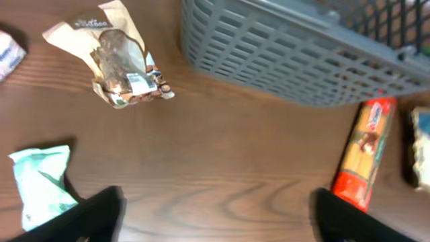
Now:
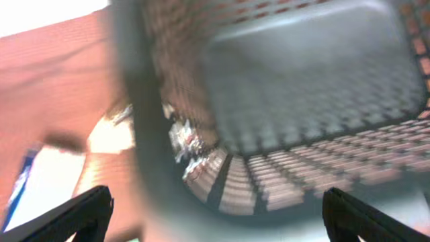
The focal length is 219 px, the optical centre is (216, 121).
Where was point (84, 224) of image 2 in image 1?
on the gripper
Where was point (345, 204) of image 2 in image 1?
on the gripper
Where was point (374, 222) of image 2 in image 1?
on the gripper
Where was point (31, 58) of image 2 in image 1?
out of view
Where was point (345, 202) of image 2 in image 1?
on the gripper
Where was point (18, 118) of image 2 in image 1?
out of view
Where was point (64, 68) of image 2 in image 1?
out of view
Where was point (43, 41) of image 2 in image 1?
out of view
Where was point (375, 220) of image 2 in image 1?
on the gripper
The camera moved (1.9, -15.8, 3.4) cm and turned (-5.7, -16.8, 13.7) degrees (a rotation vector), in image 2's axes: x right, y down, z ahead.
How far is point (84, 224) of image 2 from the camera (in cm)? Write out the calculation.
In image 1: it moves with the camera, so can't triangulate
Depth ≈ 7.8 cm
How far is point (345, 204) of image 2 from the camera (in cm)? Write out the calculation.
In image 1: it moves with the camera, so can't triangulate
Depth ≈ 7.8 cm
